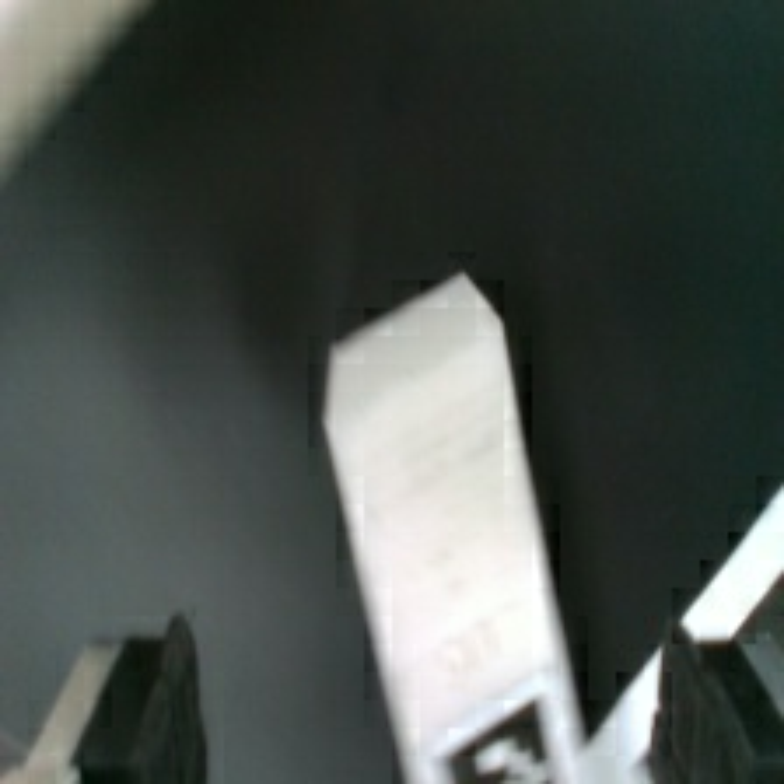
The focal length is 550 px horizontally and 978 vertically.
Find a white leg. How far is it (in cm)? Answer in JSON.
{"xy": [449, 526], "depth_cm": 9.6}
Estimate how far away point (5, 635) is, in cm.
12.6
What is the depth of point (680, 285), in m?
0.125
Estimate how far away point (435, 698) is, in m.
0.101
